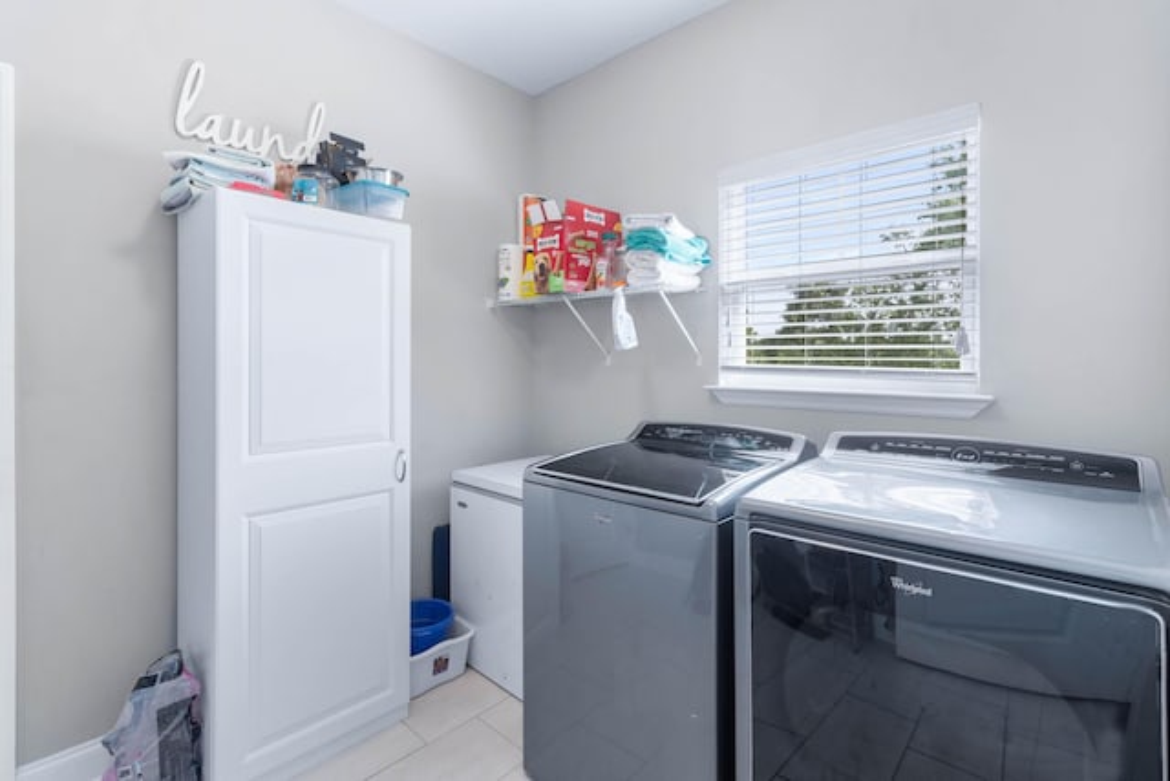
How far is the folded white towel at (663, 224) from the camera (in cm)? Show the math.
Opposite edges: (622, 223), (693, 230)
True span: about 26.5 cm
Apparent span = sqrt((693 - 622)^2 + (230 - 223)^2) = 71 px
Focal length: about 570 px
Depth = focal length * true span / apparent span = 570 * 26.5 / 71 = 212.7 cm
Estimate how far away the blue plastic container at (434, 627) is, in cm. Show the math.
Opposite edges: (418, 598), (418, 654)
True span: about 23.7 cm
Apparent span = 654 - 598 = 56 px
Depth = focal length * true span / apparent span = 570 * 23.7 / 56 = 241.2 cm
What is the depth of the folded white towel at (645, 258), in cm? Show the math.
Opposite edges: (624, 259), (661, 260)
True span: about 14.0 cm
Apparent span = sqrt((661 - 624)^2 + (260 - 259)^2) = 37 px
Depth = focal length * true span / apparent span = 570 * 14.0 / 37 = 215.7 cm
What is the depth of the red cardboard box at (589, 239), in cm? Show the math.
Opposite edges: (582, 202), (582, 291)
True span: about 38.0 cm
Apparent span = 291 - 202 = 89 px
Depth = focal length * true span / apparent span = 570 * 38.0 / 89 = 243.4 cm
